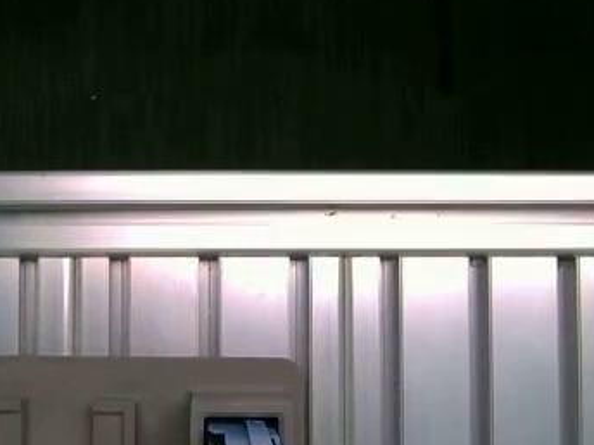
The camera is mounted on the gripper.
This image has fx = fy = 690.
Camera distance of the point at 477,175? In cm, please.
=> 31.7 centimetres.
I'm trying to figure out if the point at 80,130 or the point at 479,223 is closer to the camera. Which?
=> The point at 479,223.
What's the spatial distance between the point at 477,175 and the point at 80,130? In cm, please.
=> 90.4 centimetres.
